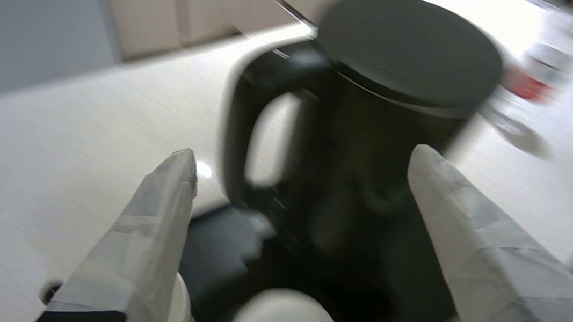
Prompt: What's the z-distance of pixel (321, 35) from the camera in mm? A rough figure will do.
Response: 222 mm

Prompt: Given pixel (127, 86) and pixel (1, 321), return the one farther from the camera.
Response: pixel (127, 86)

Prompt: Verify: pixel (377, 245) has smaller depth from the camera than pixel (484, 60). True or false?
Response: false

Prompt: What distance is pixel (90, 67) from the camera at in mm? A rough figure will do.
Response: 1614 mm

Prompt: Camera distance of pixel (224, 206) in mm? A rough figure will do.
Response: 411 mm

